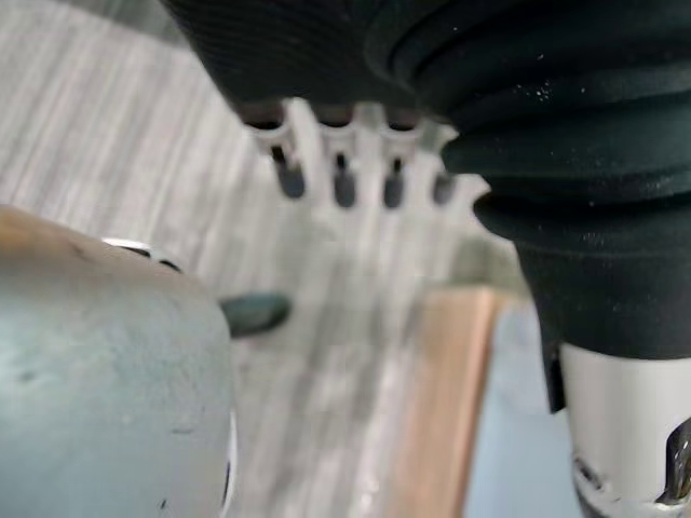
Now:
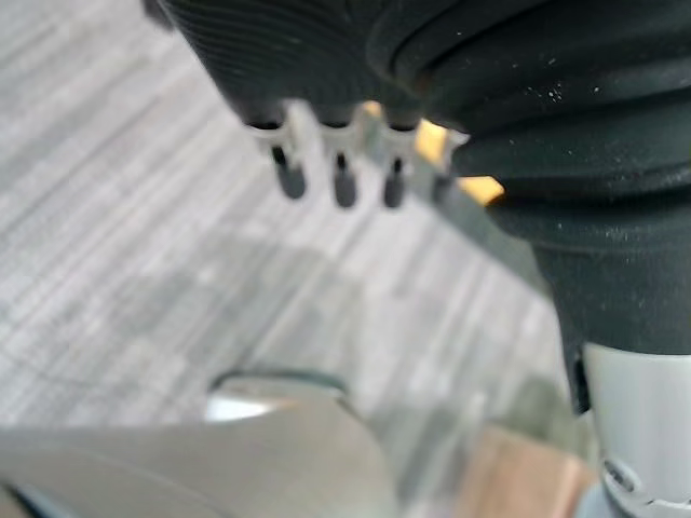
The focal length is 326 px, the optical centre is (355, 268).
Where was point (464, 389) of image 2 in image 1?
[402, 267]
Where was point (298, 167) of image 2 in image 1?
on the gripper
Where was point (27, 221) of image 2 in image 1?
out of view
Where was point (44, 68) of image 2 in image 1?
out of view
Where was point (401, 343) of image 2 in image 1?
[332, 244]
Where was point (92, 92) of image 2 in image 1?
out of view
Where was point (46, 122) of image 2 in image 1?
out of view
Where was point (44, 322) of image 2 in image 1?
out of view
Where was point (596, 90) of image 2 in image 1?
on the gripper
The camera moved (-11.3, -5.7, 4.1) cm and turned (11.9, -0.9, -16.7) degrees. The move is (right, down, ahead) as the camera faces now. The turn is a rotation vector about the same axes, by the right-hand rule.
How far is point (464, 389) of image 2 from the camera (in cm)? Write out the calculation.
Same point in image 1: (402, 267)
Lens distortion: small
Without the rotation = (402, 267) rotated by (-11.9, 0.9, 16.7) degrees = (397, 350)
Parallax in x = 397 - 464 = -67 px
Pixels from centre = 397 - 355 = 42 px
Depth = (focal length × move right - pixels from centre × move ahead) / parallax = (326 × (-11.3) - 42 × 4.1) / (-67) = (-3683.8 - 172.2) / (-67) = -3856 / (-67) = 57.6 cm
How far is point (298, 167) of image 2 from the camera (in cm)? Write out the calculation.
Same point in image 1: it moves with the camera, so can't triangulate
Estimated depth ≈ 14.7 cm
